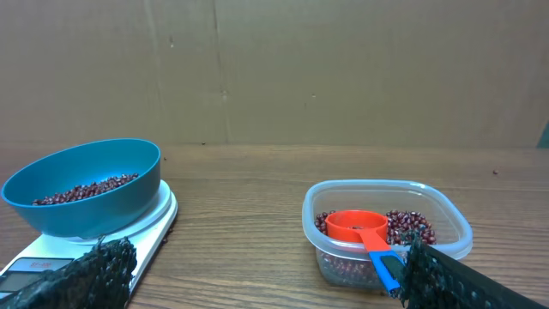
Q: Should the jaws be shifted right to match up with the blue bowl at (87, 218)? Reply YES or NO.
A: NO
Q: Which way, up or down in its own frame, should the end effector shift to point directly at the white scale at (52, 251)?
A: down
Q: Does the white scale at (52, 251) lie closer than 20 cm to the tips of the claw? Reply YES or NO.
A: NO
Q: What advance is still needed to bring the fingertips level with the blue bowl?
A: 16.1 cm
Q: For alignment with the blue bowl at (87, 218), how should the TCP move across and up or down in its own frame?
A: left: 19.5 cm, down: 11.1 cm
